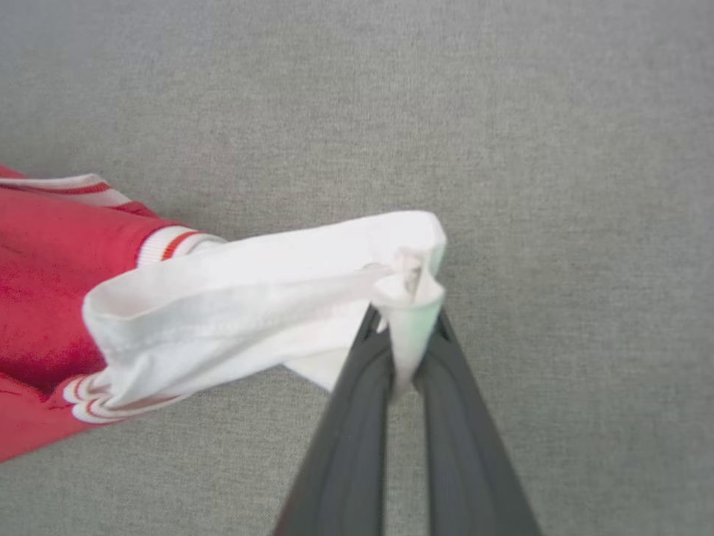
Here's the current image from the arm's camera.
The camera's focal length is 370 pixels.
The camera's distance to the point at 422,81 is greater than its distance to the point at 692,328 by 57 millimetres.
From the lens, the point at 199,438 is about 185 millimetres away.
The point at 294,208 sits 202 millimetres from the camera.
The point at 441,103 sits 203 millimetres from the camera.
